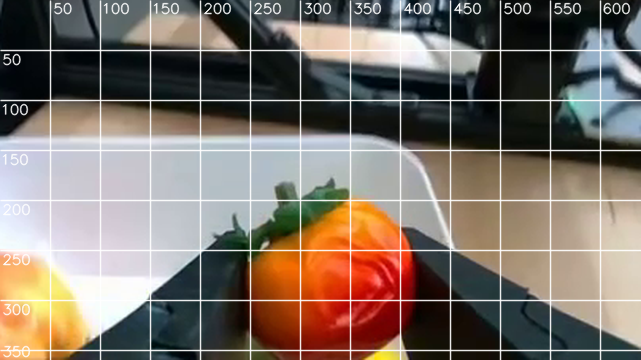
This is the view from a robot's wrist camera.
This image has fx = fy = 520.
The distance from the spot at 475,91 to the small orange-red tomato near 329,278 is 321 mm.
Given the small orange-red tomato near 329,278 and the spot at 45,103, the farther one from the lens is the spot at 45,103.
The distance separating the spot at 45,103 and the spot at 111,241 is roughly 189 mm.
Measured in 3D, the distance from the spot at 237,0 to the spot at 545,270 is 257 mm.
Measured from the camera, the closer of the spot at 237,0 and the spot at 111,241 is the spot at 111,241.
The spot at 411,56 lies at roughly 511 mm from the camera.
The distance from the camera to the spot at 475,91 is 380 mm.
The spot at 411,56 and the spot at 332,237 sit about 446 mm from each other.
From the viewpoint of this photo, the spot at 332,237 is 94 mm away.
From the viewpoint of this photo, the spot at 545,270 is 288 mm away.
